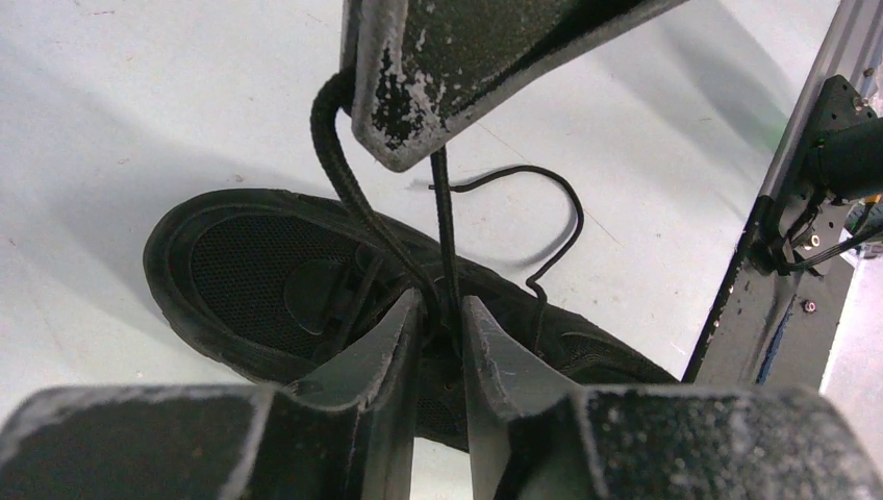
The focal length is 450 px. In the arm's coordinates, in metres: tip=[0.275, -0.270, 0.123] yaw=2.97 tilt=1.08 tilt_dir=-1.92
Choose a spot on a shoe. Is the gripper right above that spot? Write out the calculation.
Shoe: at (274, 281)
Spot straight below the gripper: (374, 314)
Gap right in the image ≈ -0.053 m
Gap up in the image ≈ 0.010 m
Image right, in the arm's axes = (cos(yaw), sin(yaw)) = (cos(2.97), sin(2.97)) = (-0.985, 0.171)
Image up, in the arm's axes = (-sin(yaw), cos(yaw)) = (-0.171, -0.985)
Move = gap right × image right + gap up × image up = -0.053 × (-0.985, 0.171) + 0.010 × (-0.171, -0.985) = (0.050, -0.019) m
Target = tip + move = (0.275, -0.270) + (0.050, -0.019) = (0.325, -0.289) m
Length of the move = √(0.050² + (-0.019)²) = 0.053 m
Lined up (within 0.02 m)? 0.053 ≥ 0.02, so no
